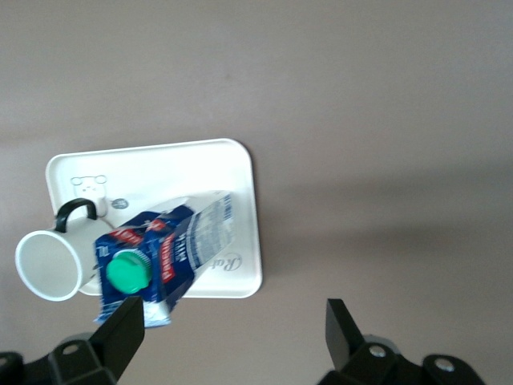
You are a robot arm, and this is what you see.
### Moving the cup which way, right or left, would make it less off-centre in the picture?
right

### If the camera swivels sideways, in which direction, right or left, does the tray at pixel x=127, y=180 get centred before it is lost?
left

